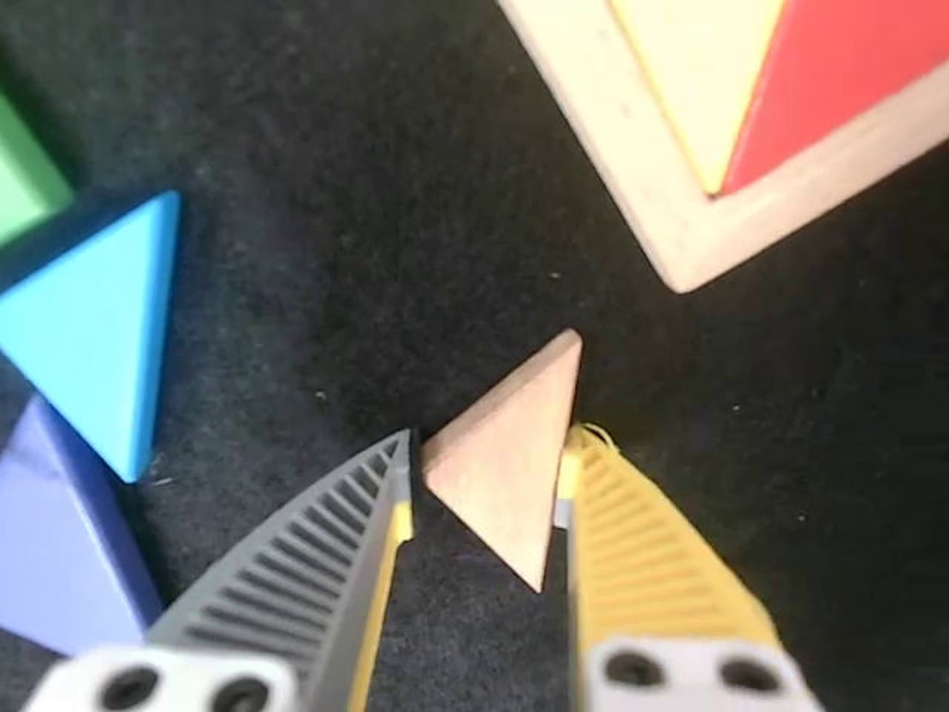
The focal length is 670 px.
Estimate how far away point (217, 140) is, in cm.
9.4
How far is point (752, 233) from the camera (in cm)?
9.4
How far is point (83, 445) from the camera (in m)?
0.110
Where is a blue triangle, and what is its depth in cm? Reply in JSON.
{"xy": [97, 325], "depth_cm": 9.6}
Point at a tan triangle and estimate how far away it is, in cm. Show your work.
Pixel: (503, 462)
Endpoints: (429, 439), (560, 461)
Size in the image = √((560 - 429)² + (461 - 439)²) = 133 px
Physical size ≈ 2.2 cm
Distance from the camera = focal length · physical size / size in the image = 670 · 2.2 / 133 = 11.1 cm
